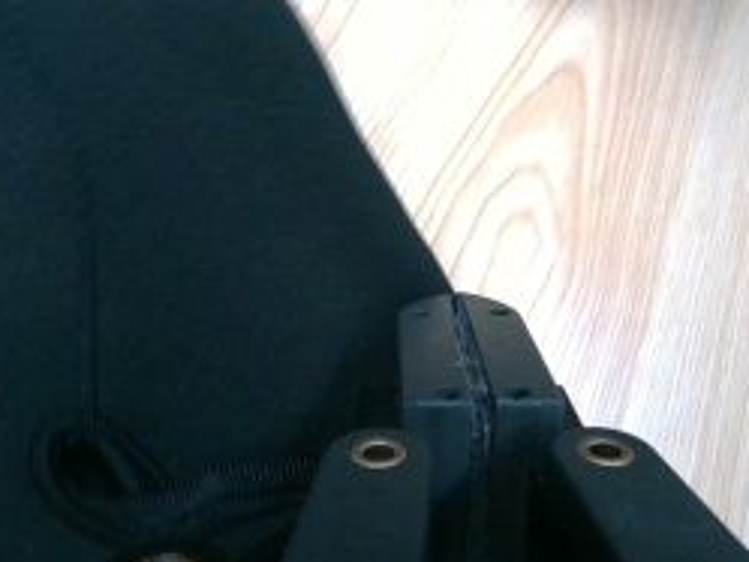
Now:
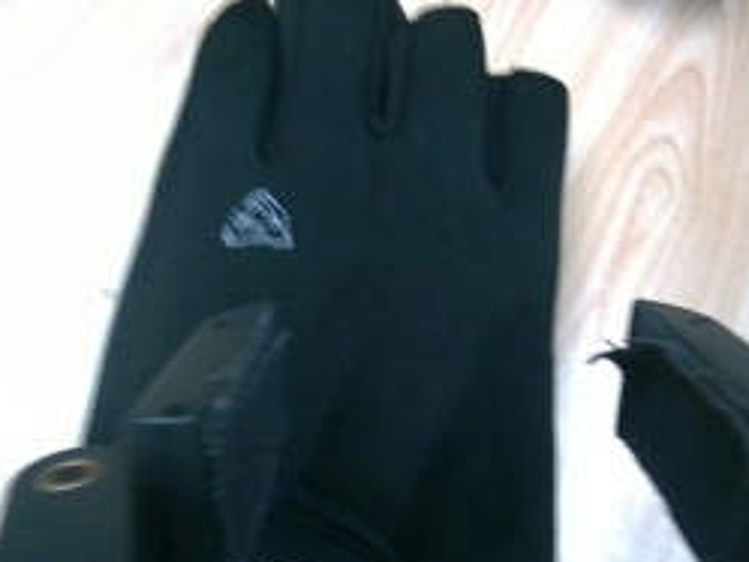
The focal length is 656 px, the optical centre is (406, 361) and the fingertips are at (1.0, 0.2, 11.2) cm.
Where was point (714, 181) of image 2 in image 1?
[595, 228]
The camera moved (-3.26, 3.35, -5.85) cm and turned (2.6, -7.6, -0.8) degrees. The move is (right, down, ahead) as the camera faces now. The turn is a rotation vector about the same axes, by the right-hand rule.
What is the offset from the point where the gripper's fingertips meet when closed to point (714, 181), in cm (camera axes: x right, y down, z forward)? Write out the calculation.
In image 1: (595, 228)
Lens distortion: small
Without the rotation = (595, 228) rotated by (-2.6, 7.6, 0.8) degrees = (693, 256)
Shift in y = 256 - 181 = 75 px
Pixels from centre = 256 - 361 = -105 px
Depth = (focal length * move down - pixels from centre * move ahead) / shift = (656 * 3.35 - (-105) * (-5.85)) / 75 = (2197.6 - 614.25) / 75 = 1583.35 / 75 = 21.1 cm
Right of the camera = (x - centre x) * depth / focal length = (714 - 406) * 21.1 / 656 = 9.9 cm
Down from the camera = (y - centre y) * depth / focal length = (181 - 361) * 21.1 / 656 = -5.8 cm
From the fingertips = (right, down, depth) - fingertips = (9.9, -5.8, 21.1) - (1.0, 0.2, 11.2) = (8.9, -6.0, 9.9) cm
Between the fingers? no
